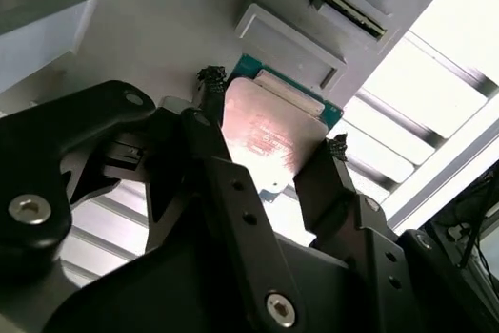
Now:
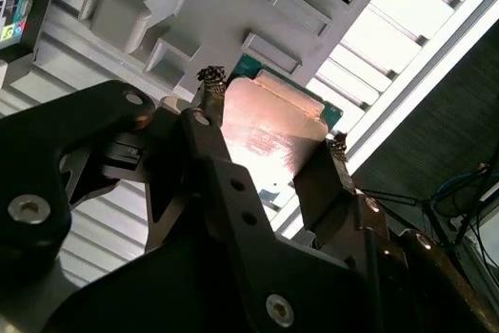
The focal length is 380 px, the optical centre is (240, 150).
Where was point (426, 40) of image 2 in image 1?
[496, 89]
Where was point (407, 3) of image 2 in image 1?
[471, 30]
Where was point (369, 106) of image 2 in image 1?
[397, 185]
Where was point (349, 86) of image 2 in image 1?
[366, 157]
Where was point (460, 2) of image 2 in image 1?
out of view
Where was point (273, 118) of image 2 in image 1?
moved
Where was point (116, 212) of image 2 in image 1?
hidden
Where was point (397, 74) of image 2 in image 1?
[444, 140]
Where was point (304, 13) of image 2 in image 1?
[295, 52]
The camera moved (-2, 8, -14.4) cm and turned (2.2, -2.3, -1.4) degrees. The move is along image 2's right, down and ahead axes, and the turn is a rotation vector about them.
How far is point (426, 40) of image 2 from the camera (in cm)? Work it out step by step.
Match in image 1: (496, 89)
Lens distortion: small
Corrected for the turn = (496, 89) rotated by (-2.2, 2.3, 1.4) degrees = (519, 109)
Shift in x = 519 - 426 = 93 px
Pixels from centre = 519 - 240 = 279 px
Depth = (focal length * move right - pixels from centre * move ahead) / shift = (380 * (-2) - 279 * (-14.4)) / 93 = (-760 - (-4017.6)) / 93 = 3257.6 / 93 = 35.0 cm
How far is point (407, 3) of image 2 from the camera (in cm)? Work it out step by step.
Match in image 1: (471, 30)
Lens distortion: small
Corrected for the turn = (471, 30) rotated by (-2.2, 2.3, 1.4) degrees = (492, 49)
Shift in x = 492 - 407 = 85 px
Pixels from centre = 492 - 240 = 252 px
Depth = (focal length * move right - pixels from centre * move ahead) / shift = (380 * (-2) - 252 * (-14.4)) / 85 = (-760 - (-3628.8)) / 85 = 2868.8 / 85 = 33.8 cm
